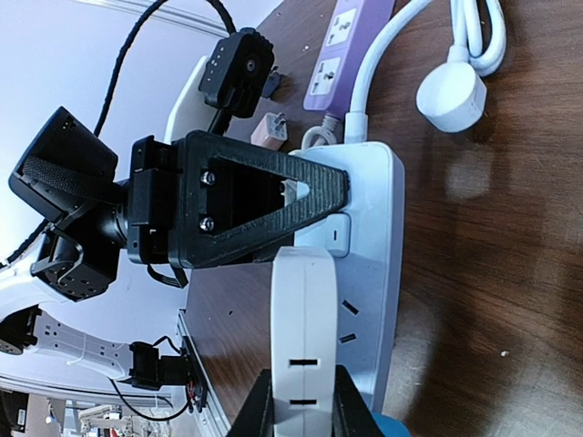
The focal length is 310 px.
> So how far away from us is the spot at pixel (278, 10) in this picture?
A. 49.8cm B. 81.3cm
A
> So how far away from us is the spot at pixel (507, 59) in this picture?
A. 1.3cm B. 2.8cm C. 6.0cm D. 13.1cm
D
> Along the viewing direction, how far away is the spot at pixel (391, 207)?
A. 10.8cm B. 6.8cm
A
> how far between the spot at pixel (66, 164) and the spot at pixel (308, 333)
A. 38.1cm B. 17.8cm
B
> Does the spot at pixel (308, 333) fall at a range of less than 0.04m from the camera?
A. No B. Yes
A
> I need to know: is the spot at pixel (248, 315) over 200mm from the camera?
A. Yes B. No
A
